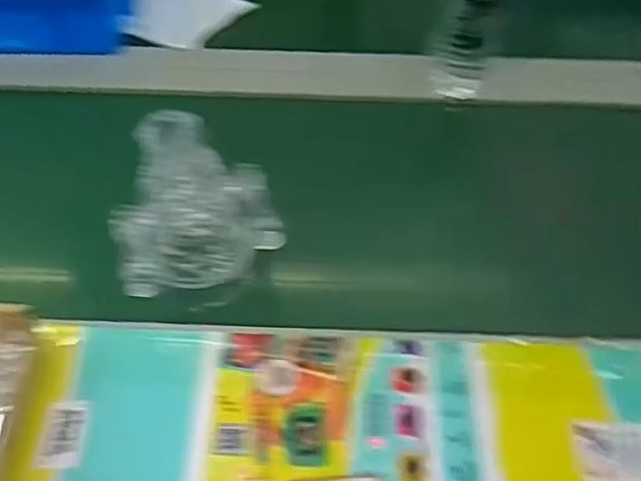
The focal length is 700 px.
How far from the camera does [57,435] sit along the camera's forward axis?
1.582 ft

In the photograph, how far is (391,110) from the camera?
951 millimetres

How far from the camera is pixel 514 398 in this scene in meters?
0.517

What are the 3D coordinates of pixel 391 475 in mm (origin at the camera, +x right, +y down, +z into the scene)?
(48, 158, 471)

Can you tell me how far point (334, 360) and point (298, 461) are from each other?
0.262 feet

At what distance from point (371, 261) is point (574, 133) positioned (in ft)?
1.024

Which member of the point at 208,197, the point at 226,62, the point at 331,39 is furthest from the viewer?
the point at 331,39

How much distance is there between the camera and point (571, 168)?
81.5cm

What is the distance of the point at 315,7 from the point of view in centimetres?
143.9

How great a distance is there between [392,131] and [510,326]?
0.303 metres

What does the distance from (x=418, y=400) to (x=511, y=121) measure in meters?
0.463

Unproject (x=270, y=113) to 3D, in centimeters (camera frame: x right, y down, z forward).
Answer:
(-7.2, -18.4, 101.0)

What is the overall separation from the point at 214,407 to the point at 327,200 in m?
0.536

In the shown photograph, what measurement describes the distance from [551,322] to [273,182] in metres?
0.428

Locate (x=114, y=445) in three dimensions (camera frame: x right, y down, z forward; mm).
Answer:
(-143, 142, 481)

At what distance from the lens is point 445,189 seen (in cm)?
91.4

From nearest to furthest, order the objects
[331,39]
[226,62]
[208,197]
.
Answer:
[208,197], [226,62], [331,39]

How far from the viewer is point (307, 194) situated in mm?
1007

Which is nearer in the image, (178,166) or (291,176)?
(178,166)

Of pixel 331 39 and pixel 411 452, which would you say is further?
pixel 331 39

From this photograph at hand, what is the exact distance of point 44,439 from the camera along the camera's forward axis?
18.91 inches

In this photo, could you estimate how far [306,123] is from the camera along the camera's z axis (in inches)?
39.39

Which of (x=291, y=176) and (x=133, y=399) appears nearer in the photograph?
(x=133, y=399)
